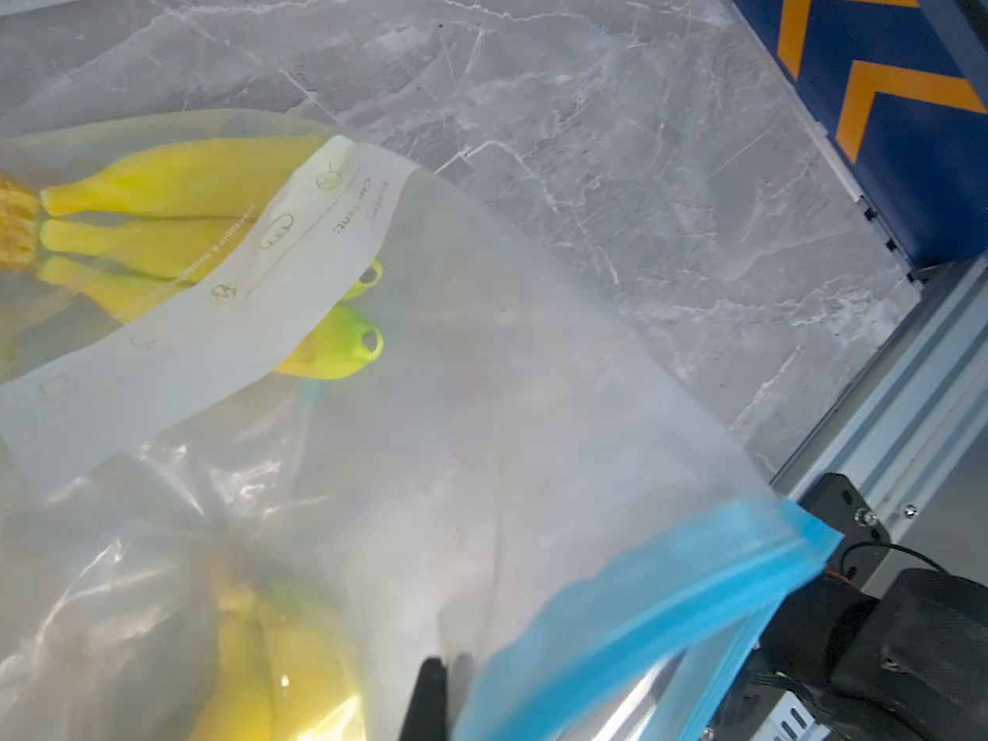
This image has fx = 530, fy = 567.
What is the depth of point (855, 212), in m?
0.40
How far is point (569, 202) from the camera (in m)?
0.35
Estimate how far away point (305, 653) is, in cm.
24.0
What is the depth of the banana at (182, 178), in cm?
26.9
